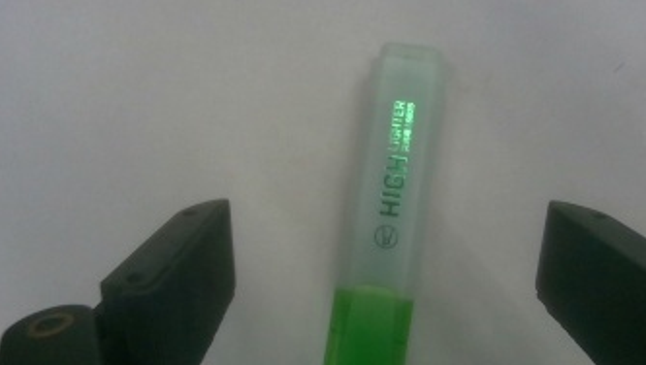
Operator: At what distance from the camera does the green highlighter at pixel <383, 253> appear (millimetres)? No need to be exact.
Robot: 128 mm.
Operator: Please determine how far apart the green highlighter at pixel <383, 253> and the white table at pixel <82, 78> are. [millimetres] No need to be exact.
Robot: 128 mm.
Operator: From where this photo was taken, how far away is the white table at pixel <82, 78> (millimetres)? No need to be exact.
Robot: 162 mm.
